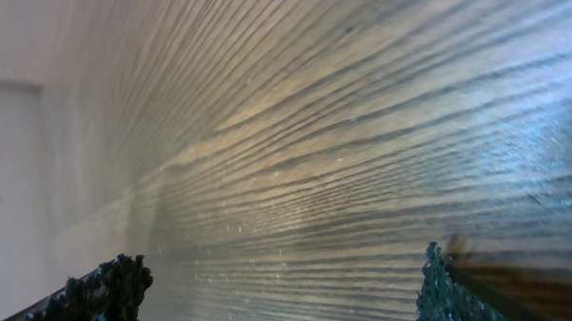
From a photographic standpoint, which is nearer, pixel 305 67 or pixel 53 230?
pixel 305 67

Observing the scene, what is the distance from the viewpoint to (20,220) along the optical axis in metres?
0.729

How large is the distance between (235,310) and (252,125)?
117 millimetres

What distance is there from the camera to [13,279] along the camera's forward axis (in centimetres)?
69.6

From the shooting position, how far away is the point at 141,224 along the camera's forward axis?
310 millimetres

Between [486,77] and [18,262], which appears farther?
[18,262]

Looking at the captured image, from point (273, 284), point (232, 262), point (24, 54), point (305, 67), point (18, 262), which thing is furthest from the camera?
point (18, 262)

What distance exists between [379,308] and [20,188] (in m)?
0.919

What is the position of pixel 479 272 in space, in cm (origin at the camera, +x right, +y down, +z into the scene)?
(6.2, 3.6, 9.8)

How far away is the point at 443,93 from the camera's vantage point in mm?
105

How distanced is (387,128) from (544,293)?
69 mm

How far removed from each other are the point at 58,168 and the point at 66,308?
0.716 metres

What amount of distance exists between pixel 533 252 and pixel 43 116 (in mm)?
984

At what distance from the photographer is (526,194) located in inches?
3.51

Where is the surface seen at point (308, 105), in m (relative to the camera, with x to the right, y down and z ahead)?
(0.011, -0.026, 0.148)

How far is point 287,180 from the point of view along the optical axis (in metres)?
0.159

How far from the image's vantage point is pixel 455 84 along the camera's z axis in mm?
102

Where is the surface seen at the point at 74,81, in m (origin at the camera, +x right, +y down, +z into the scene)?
(-0.353, -0.131, 0.513)

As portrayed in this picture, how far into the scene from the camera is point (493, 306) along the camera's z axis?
65 millimetres

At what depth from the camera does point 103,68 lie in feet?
1.273

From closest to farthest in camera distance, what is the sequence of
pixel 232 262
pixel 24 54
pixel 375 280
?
pixel 375 280
pixel 232 262
pixel 24 54

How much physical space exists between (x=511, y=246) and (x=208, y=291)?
18.9 centimetres

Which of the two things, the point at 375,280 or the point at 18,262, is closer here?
the point at 375,280
